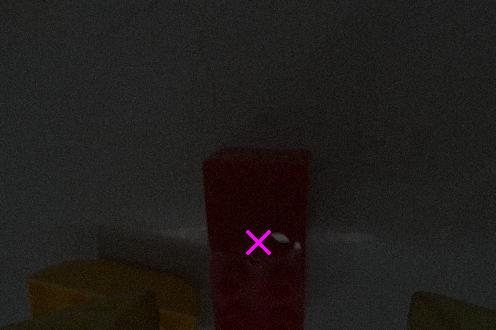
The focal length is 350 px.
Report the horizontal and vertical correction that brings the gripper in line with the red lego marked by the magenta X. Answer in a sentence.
Shift 1 cm left and 1 cm up.
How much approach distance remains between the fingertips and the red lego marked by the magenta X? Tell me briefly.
Looks like 2 cm.
